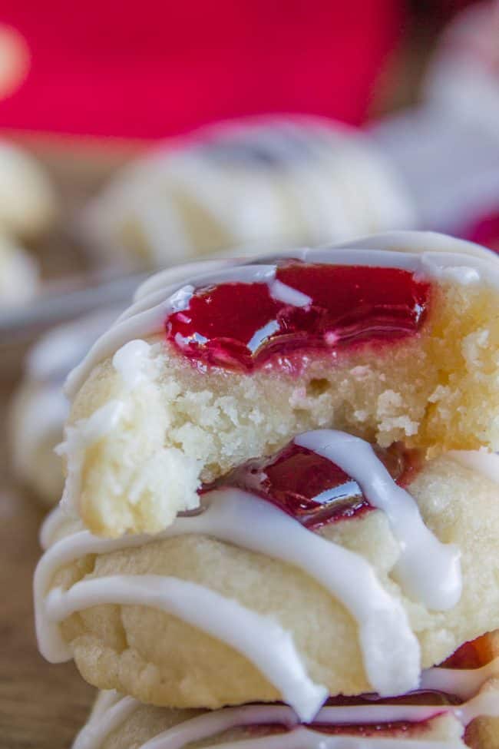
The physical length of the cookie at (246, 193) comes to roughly 0.049 metres.
